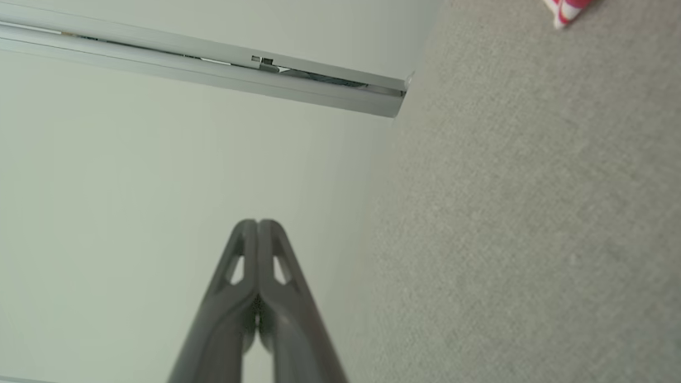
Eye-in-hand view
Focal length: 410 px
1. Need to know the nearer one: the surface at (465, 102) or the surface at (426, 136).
The surface at (465, 102).
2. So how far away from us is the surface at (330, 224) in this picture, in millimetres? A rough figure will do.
825 mm.
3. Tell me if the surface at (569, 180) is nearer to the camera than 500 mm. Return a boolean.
True
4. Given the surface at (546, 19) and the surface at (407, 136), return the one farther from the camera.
The surface at (407, 136).
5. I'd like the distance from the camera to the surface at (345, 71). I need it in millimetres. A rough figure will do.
670 mm.
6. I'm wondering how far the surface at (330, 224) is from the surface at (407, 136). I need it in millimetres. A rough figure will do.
475 mm.
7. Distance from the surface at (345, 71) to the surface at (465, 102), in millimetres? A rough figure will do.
417 mm.
